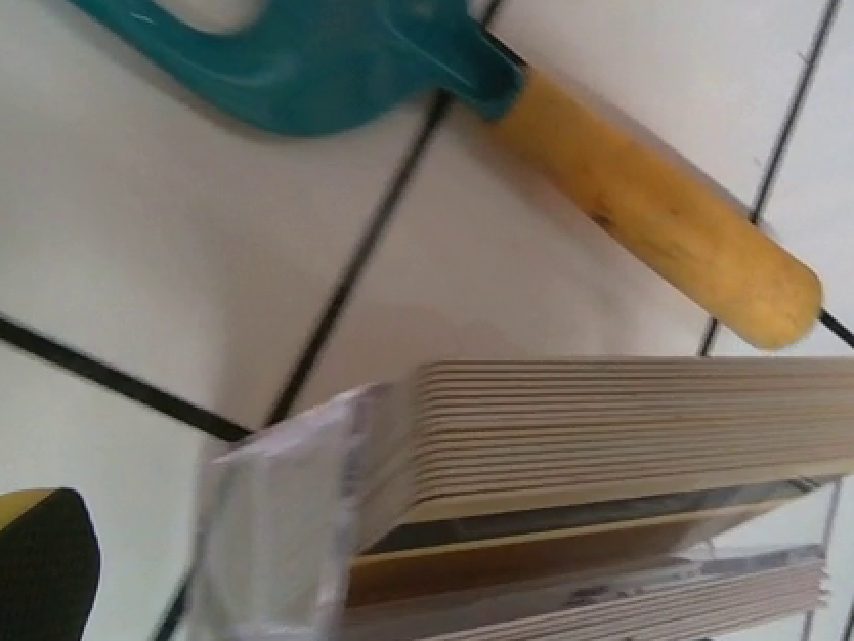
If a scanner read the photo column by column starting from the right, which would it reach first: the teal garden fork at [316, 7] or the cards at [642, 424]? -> The cards
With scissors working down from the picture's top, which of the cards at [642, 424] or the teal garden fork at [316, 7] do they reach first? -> The teal garden fork
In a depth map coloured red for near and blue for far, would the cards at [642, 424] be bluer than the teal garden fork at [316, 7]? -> No
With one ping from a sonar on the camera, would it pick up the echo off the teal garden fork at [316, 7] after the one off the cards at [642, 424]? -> Yes
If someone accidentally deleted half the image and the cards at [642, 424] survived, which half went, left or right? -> Left
